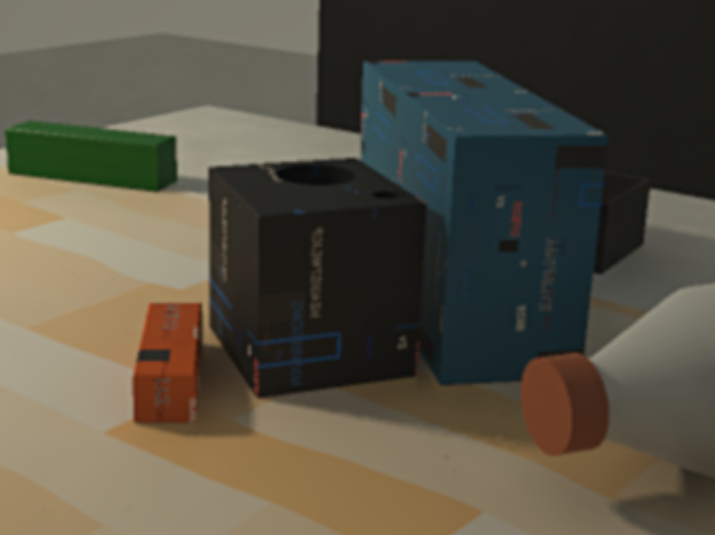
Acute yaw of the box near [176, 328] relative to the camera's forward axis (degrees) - 6 deg
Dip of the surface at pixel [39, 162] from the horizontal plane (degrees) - 90 deg
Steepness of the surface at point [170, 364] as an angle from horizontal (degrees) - 1 deg
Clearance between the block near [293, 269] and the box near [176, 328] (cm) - 0.7 cm
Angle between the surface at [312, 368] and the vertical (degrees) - 0 deg
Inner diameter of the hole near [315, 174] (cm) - 3.2 cm
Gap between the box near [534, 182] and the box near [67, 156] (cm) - 15.0 cm
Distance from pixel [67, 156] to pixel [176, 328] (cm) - 28.6 cm
